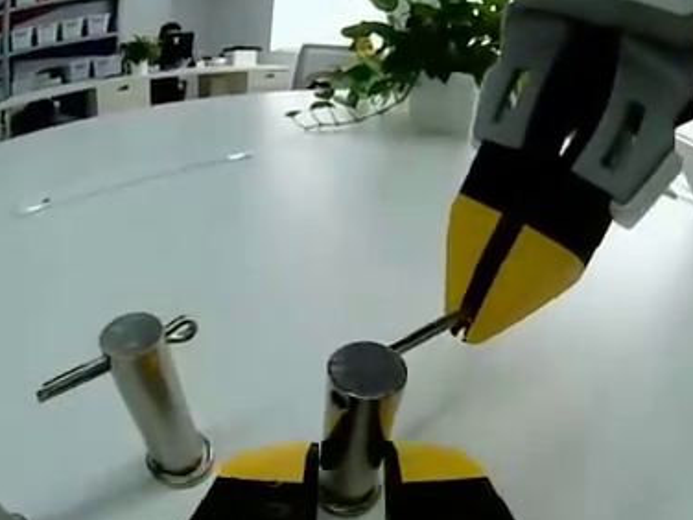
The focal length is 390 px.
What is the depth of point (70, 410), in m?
0.133
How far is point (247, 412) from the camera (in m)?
0.152
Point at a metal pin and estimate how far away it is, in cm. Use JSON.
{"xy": [365, 373], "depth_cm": 9.2}
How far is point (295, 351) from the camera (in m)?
0.186
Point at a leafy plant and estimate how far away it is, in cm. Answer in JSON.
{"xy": [439, 32], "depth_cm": 57.6}
